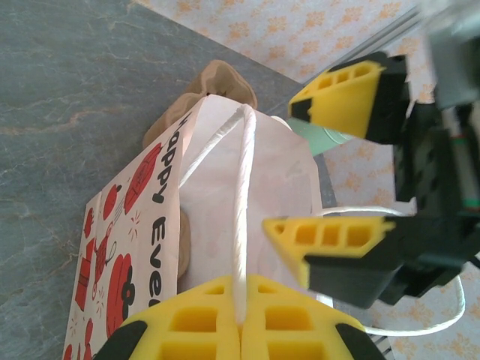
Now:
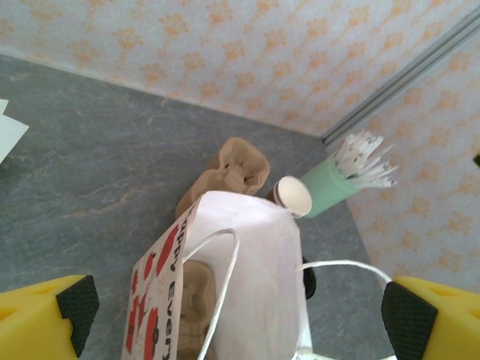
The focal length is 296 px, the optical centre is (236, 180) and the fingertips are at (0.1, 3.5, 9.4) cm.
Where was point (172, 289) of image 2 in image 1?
[161, 228]
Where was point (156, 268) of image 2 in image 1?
[124, 204]
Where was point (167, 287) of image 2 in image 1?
[149, 226]
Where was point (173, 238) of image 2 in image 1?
[154, 160]
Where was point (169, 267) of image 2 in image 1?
[151, 198]
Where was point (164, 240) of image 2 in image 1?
[136, 166]
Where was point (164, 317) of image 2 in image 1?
[145, 269]
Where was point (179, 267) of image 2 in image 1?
[172, 195]
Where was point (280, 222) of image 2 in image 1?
[292, 153]
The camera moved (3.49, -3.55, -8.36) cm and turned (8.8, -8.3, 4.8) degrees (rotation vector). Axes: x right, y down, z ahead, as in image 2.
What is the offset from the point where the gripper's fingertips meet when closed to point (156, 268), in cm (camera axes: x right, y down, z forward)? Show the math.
In image 1: (124, 204)
Lens distortion: small
With the camera's turn undone = (124, 204) rotated by (-8.8, 8.3, -4.8) degrees = (173, 256)
Shift in x = 173 - 156 = 17 px
Pixels from centre = 173 - 236 = -63 px
Depth = (focal length * move right - pixels from centre * move ahead) / shift = (296 * 3.49 - (-63) * (-8.36)) / 17 = (1033.04 - 526.68) / 17 = 506.36 / 17 = 29.8 cm
Right of the camera = (x - centre x) * depth / focal length = (156 - 236) * 29.8 / 296 = -8.1 cm
Down from the camera = (y - centre y) * depth / focal length = (268 - 180) * 29.8 / 296 = 8.9 cm
From the fingertips = (right, down, depth) - fingertips = (-8.1, 8.9, 29.8) - (0.1, 3.5, 9.4) = (-8.2, 5.4, 20.4) cm
Between the fingers? no
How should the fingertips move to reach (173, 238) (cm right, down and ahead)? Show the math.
In image 1: (154, 160)
Lens distortion: small
With the camera's turn undone = (154, 160) rotated by (-8.8, 8.3, -4.8) degrees = (199, 210)
Shift in y = 210 - 238 = -28 px
Pixels from centre = 210 - 180 = 30 px
Depth = (focal length * move down - pixels from centre * move ahead) / shift = (296 * (-3.55) - 30 * (-8.36)) / (-28) = (-1050.8 - (-250.8)) / (-28) = -800 / (-28) = 28.6 cm
Right of the camera = (x - centre x) * depth / focal length = (173 - 236) * 28.6 / 296 = -6.1 cm
Down from the camera = (y - centre y) * depth / focal length = (238 - 180) * 28.6 / 296 = 5.6 cm
From the fingertips = (right, down, depth) - fingertips = (-6.1, 5.6, 28.6) - (0.1, 3.5, 9.4) = (-6.2, 2.1, 19.2) cm
Between the fingers? no
